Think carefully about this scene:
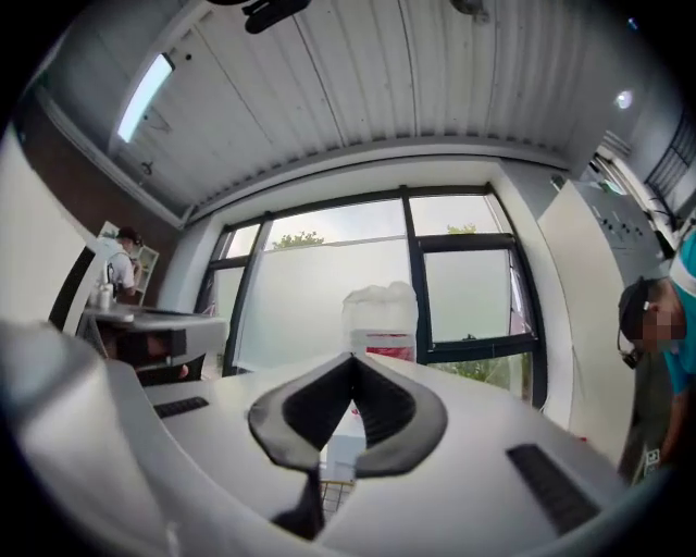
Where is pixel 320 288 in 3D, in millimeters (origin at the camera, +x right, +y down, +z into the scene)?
(-279, 121, 1373)

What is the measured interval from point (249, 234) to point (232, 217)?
0.423 meters

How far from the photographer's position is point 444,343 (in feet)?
2.971

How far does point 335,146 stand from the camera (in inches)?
54.69

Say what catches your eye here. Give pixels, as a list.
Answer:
- window (317,284)
- water dispenser (381,314)

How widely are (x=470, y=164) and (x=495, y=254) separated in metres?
0.829

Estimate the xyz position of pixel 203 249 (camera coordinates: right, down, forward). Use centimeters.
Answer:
(-203.9, -34.2, 177.1)

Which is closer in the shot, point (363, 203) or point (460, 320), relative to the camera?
point (460, 320)

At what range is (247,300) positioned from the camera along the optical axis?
4.981 ft

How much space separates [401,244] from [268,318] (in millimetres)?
1371

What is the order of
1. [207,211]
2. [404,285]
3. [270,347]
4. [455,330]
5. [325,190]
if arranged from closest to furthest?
[404,285] < [455,330] < [270,347] < [325,190] < [207,211]

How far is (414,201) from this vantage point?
1466 mm

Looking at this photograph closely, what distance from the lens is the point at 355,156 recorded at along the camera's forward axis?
1.316m

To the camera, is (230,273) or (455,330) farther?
(230,273)

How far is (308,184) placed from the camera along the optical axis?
4.991ft

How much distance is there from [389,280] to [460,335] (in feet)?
2.221

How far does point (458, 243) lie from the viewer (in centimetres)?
114.4

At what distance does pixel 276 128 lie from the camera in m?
1.180
